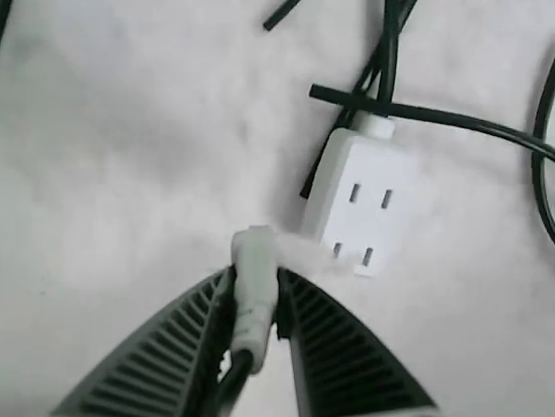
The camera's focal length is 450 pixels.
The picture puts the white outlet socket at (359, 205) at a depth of 170 mm.
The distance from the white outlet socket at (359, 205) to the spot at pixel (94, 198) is 107 mm.
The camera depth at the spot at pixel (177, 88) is 169 mm.
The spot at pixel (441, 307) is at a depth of 203 mm.
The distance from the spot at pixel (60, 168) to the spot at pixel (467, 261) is 172 mm.
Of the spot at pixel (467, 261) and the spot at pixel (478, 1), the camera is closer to the spot at pixel (478, 1).
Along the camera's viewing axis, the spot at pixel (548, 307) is 202 mm out.
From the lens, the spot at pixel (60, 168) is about 181 mm away.
